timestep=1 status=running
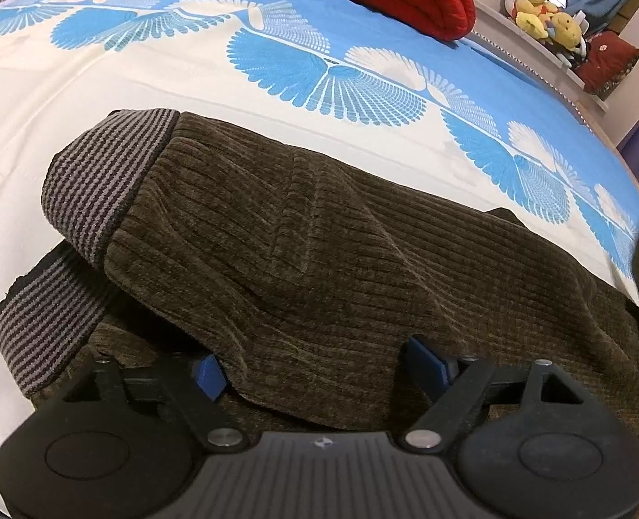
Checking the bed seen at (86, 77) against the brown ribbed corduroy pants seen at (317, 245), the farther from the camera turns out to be the bed.
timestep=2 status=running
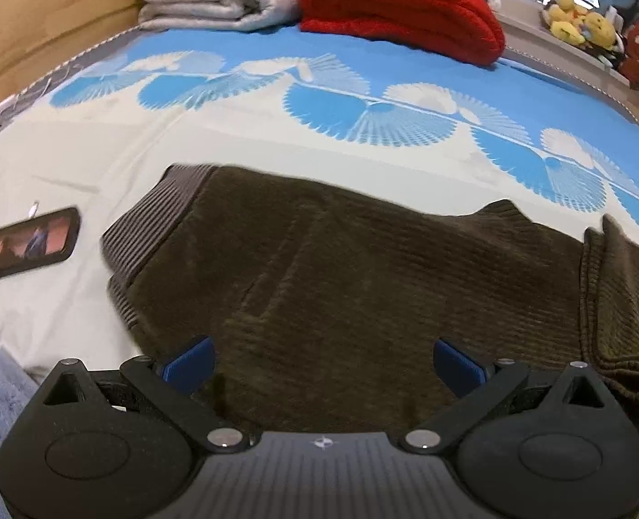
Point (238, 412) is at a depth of 6.8 inches.
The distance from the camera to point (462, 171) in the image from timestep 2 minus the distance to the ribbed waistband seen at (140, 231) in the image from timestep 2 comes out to 7.4 inches.
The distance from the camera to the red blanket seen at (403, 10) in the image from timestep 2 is 27.1 inches.
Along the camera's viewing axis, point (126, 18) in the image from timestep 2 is 31.1 inches out.
